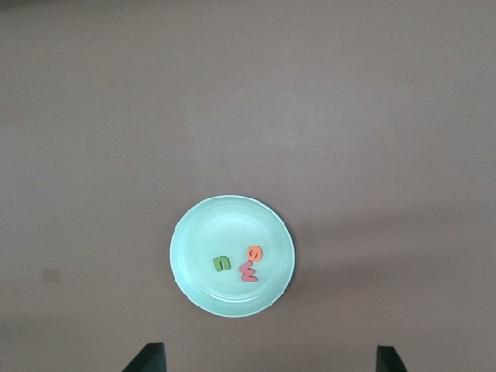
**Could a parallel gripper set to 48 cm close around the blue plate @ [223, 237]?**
yes

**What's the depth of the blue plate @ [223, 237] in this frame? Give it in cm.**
Roughly 58.4 cm from the viewpoint.

